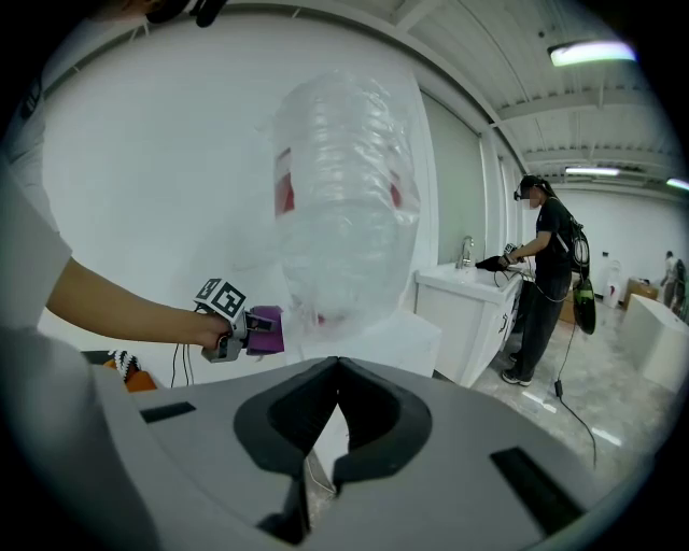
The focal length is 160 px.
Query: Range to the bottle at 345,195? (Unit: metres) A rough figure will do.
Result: 0.20 metres
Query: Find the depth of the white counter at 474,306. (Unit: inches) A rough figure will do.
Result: 26 inches
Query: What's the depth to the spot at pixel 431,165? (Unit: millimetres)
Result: 889 millimetres
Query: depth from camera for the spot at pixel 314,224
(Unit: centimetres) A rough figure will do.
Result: 22 centimetres
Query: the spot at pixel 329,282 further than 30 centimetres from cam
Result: nope
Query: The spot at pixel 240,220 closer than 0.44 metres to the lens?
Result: nope
